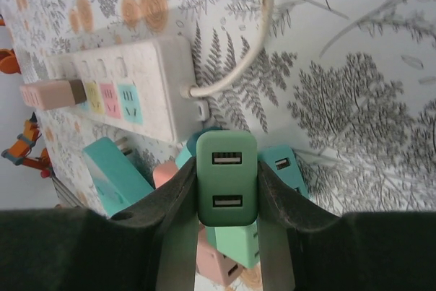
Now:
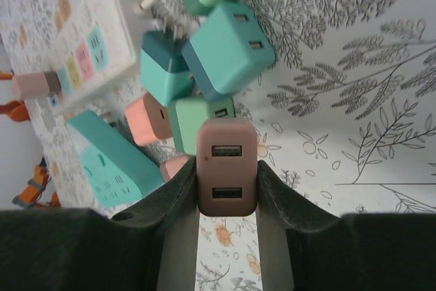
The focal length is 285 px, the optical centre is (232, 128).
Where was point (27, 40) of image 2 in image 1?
[28, 6]
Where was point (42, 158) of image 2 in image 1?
[33, 114]
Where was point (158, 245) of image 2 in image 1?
on the gripper
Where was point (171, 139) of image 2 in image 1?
hidden
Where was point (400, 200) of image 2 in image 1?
out of view
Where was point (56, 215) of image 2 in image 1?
on the gripper
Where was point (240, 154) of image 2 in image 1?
moved
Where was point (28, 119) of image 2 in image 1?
[18, 72]
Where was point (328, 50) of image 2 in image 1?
hidden
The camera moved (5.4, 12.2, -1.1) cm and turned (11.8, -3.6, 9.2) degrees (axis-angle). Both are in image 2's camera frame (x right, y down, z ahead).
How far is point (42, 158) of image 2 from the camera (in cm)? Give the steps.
Match in image 1: (33, 114)
Lens distortion: small
With the camera's turn undone = (33, 114) rotated by (-11.8, 3.6, -9.2) degrees = (59, 202)
Shift in y = 202 − 158 = 44 px
Pixels from centre = 202 − 128 = 74 px
Depth = (focal length × move down − pixels from centre × move ahead) / shift = (285 × 12.2 − 74 × (-1.1)) / 44 = (3477 − (-81.4)) / 44 = 3558.4 / 44 = 80.9 cm
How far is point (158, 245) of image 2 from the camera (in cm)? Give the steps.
Match in image 1: it moves with the camera, so can't triangulate
Depth ≈ 5.7 cm
